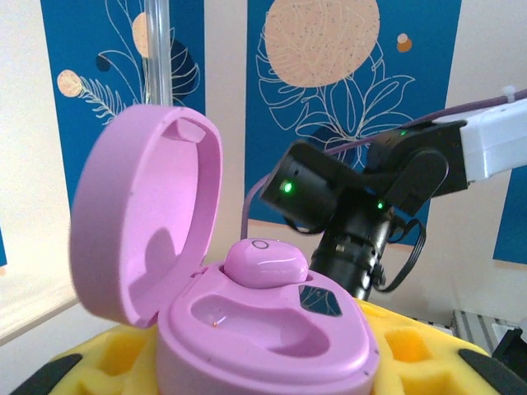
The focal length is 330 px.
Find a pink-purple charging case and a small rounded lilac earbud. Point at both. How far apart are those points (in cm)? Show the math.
Pink-purple charging case: at (295, 336), depth ≈ 6.3 cm
Small rounded lilac earbud: at (258, 263), depth ≈ 8.0 cm
Offset in the image plane ≈ 1.3 cm
Depth offset = 8.0 - 6.3 = 1.7 cm
Distance = √(offset in the image plane² + depth offset²) = √(1.3² + 1.7²) = 2.1 cm
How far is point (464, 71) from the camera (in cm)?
58.0
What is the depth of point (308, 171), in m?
0.28
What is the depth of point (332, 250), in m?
0.28
